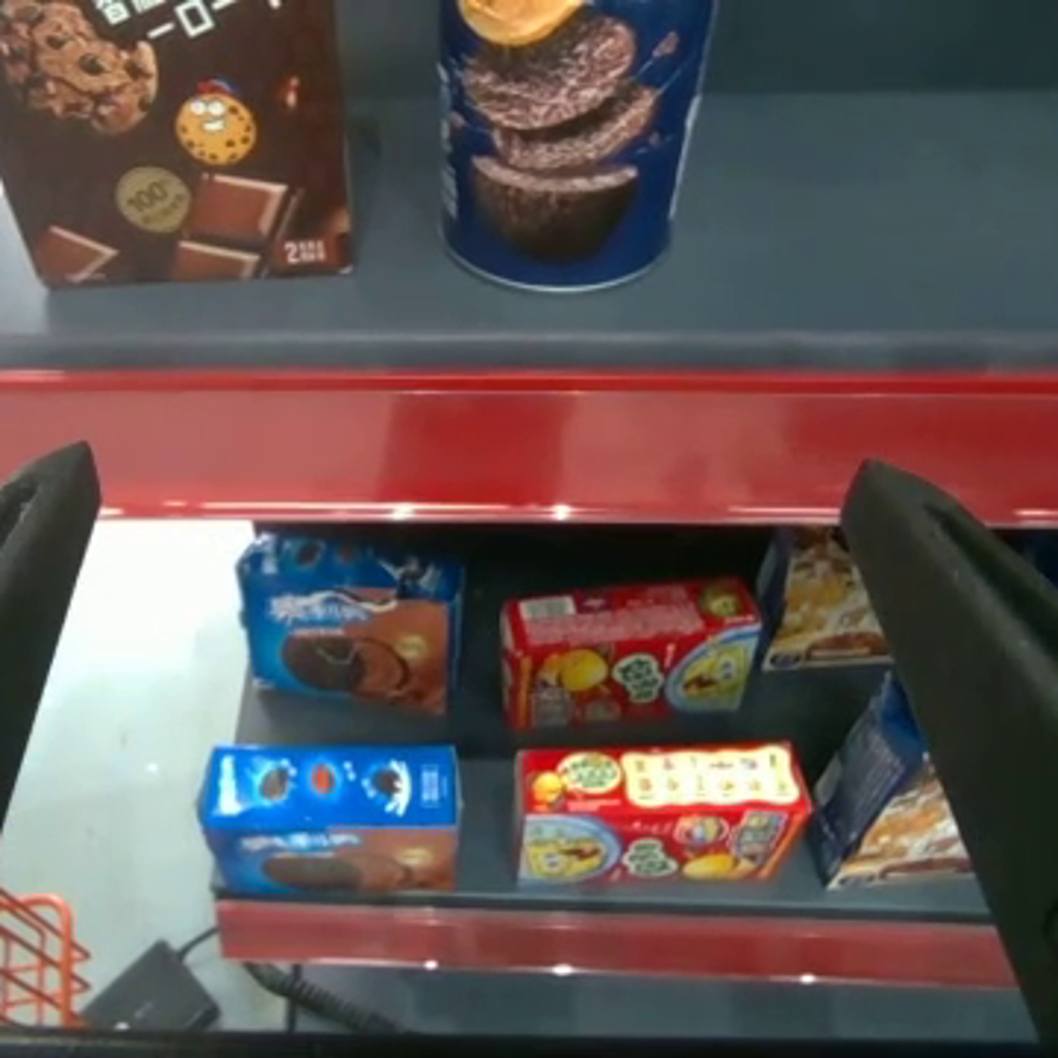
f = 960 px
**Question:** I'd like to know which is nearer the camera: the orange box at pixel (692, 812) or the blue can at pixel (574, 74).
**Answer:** The blue can is in front.

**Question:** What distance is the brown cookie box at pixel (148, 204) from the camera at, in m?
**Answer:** The brown cookie box at pixel (148, 204) sits about 0.235 m away.

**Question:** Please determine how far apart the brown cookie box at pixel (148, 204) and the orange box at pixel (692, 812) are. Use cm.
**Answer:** About 37.6 cm, straight-line.

